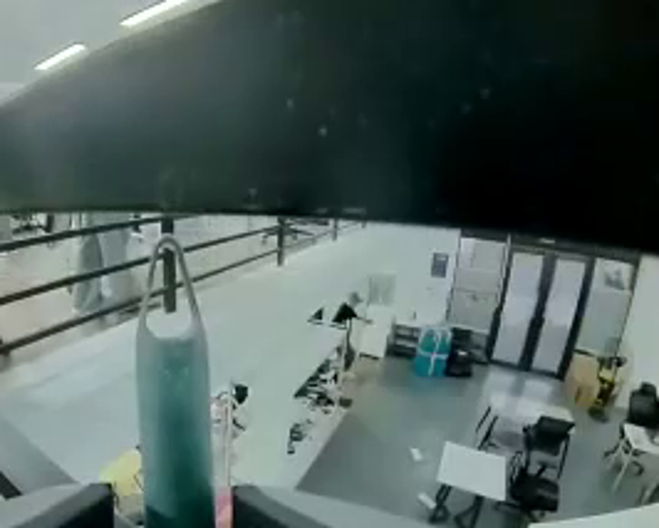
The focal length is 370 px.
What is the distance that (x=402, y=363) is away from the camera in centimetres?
661.9

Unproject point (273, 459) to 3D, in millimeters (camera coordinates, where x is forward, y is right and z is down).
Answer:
(3185, -409, 1787)

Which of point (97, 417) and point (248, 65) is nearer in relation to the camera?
point (248, 65)

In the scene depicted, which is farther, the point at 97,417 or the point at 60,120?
the point at 97,417

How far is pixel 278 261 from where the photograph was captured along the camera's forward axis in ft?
9.501

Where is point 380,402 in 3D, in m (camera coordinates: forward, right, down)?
(5.443, 0.805, 1.953)

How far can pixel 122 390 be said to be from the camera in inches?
44.20

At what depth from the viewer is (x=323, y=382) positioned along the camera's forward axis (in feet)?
13.488

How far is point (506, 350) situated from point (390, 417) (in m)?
2.643

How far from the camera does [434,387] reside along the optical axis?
5989mm

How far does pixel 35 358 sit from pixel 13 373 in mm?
130

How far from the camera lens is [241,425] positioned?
3226 mm

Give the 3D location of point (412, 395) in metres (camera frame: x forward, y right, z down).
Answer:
(5.735, 1.317, 1.913)

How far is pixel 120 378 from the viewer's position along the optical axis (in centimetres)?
112.0

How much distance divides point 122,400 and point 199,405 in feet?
4.302

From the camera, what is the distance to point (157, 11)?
3839mm

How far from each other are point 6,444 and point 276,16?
0.252 metres

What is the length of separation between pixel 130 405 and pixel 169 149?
4.584ft

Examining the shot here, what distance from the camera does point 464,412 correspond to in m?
5.477

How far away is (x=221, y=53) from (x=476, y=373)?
23.729 ft

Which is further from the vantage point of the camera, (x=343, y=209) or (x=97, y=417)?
(x=97, y=417)
